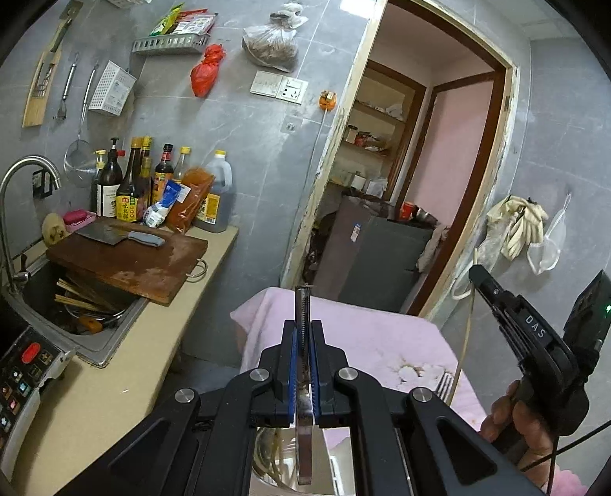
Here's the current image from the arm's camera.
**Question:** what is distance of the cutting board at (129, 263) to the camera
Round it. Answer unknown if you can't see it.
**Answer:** 40cm

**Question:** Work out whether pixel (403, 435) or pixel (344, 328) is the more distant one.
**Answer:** Pixel (344, 328)

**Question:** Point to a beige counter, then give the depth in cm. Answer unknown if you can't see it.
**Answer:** (109, 384), 20cm

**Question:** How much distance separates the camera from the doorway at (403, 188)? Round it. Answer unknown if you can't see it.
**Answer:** 192cm

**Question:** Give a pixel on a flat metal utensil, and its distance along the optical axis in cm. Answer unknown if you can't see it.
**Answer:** (303, 302), 12cm

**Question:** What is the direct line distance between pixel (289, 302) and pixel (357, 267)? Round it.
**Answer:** 89cm

